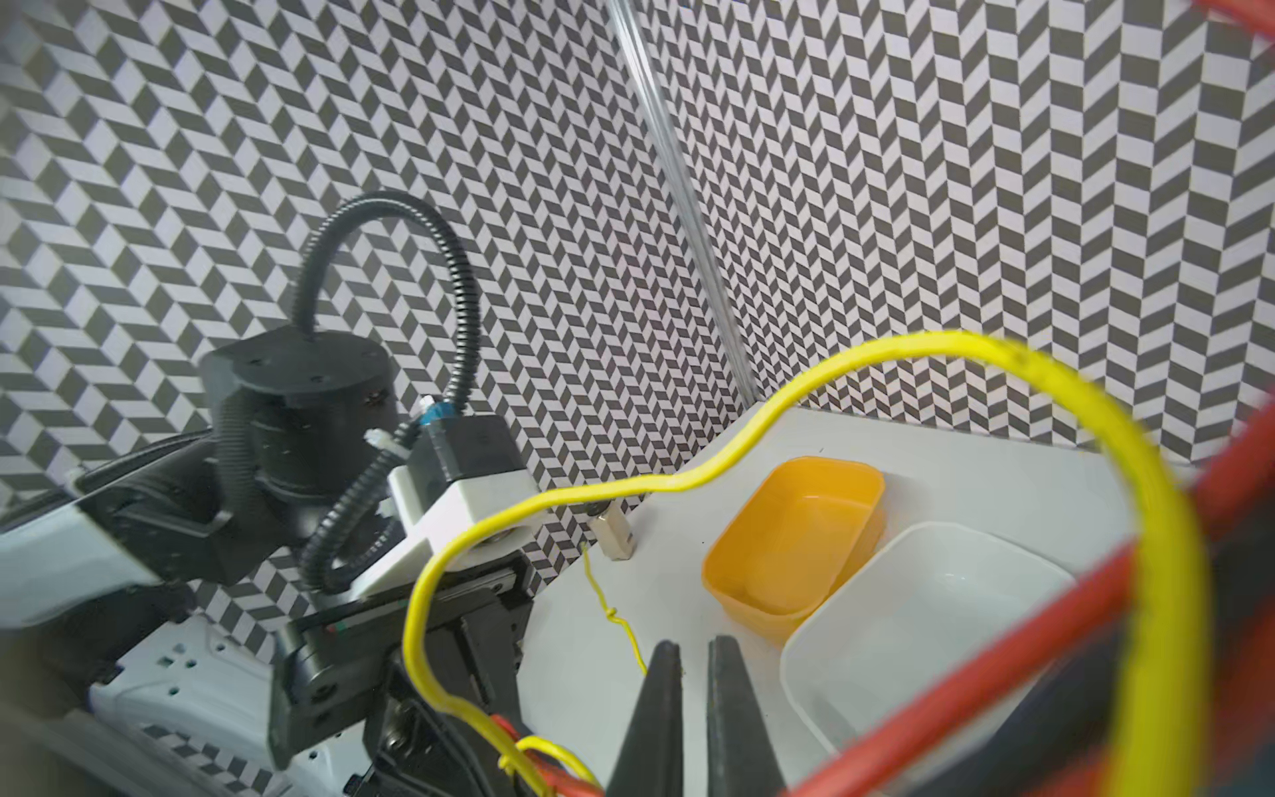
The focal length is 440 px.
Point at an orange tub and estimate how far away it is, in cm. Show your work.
Location: (799, 540)
Edges: (733, 618), (863, 464)
Size in pixels = √((863 − 733)² + (618 − 464)²) = 202 px
True size ≈ 26.8 cm
Distance from the camera = focal length × true size / size in pixels = 440 × 26.8 / 202 = 58.4 cm
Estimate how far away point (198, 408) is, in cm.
52.5
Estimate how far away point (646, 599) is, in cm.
67.0
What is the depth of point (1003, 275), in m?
0.534
